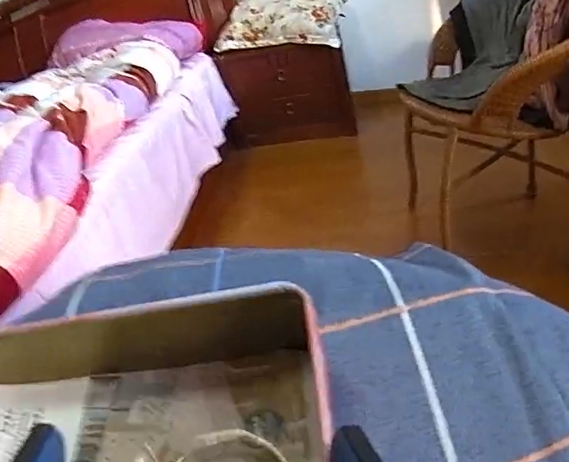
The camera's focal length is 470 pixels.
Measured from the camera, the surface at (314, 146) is 2.01 meters away.
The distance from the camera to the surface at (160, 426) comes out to 0.19 meters.
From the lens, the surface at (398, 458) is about 0.16 meters away.
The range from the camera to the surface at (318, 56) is 1.85 meters.
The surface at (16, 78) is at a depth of 2.08 meters.
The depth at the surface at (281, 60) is 1.88 meters.
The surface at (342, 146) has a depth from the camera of 1.97 meters.
